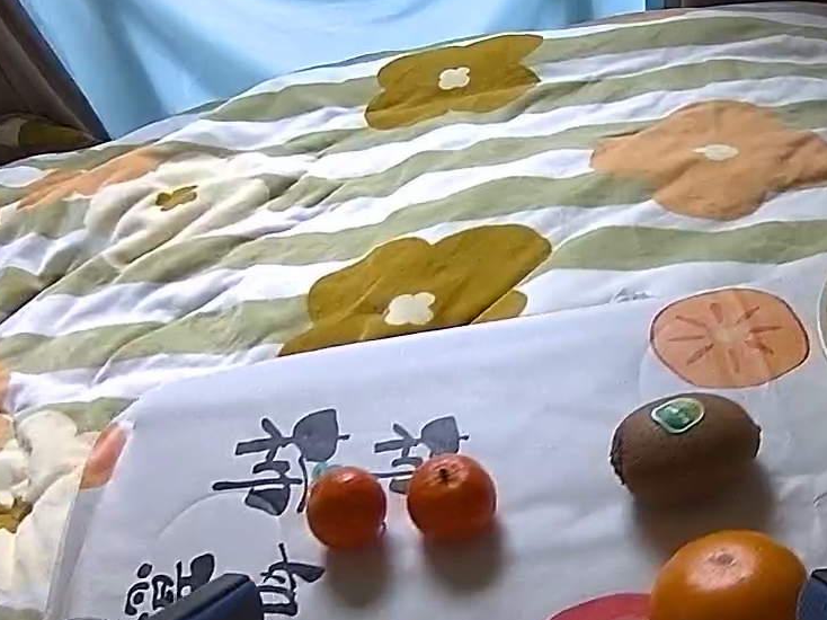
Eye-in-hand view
To pick up the kiwi @ <684, 445>, how wide is it across? Reply in plain English.
=> I'd put it at 6.4 cm.
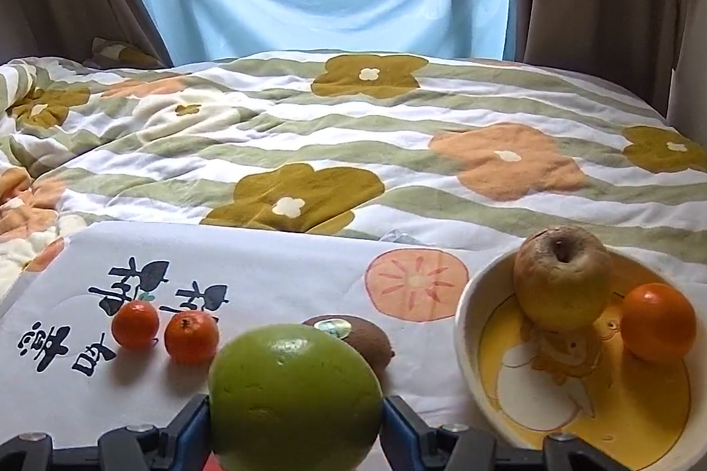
To pick up the tangerine @ <190, 337>, how wide is it across? Reply in plain English.
=> I'd put it at 3.8 cm.
